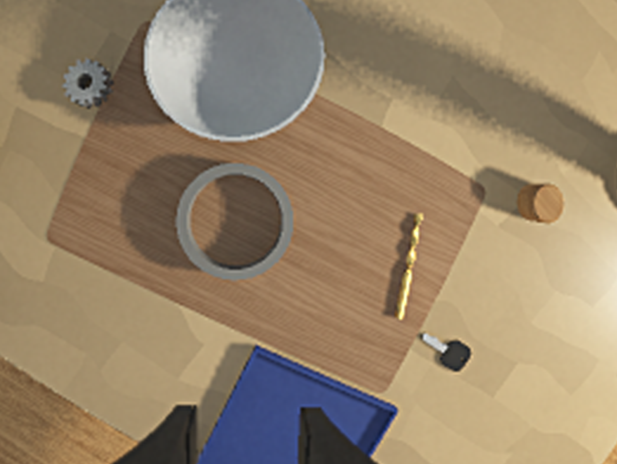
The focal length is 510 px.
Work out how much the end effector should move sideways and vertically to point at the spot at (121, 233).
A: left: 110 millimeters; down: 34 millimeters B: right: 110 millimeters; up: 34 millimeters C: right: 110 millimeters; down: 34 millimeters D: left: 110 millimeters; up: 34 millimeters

D

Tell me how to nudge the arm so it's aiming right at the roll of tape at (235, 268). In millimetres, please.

Left: 12 millimeters; up: 5 millimeters.

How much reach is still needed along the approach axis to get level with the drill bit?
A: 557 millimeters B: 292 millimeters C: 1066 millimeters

B

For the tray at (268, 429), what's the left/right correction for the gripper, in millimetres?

Right: 16 millimeters.

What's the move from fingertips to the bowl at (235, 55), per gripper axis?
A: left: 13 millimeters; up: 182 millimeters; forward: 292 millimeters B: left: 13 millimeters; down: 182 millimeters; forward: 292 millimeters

A

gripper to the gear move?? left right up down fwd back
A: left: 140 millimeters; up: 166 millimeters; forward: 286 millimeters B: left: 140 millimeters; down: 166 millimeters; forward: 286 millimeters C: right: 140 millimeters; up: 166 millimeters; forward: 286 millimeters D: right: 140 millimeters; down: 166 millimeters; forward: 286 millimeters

A

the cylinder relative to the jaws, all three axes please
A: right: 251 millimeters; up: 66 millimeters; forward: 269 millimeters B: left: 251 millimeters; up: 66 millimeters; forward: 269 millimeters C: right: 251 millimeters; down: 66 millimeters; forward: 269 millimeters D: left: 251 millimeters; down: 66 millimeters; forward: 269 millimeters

A

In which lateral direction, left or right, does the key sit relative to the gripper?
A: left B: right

B

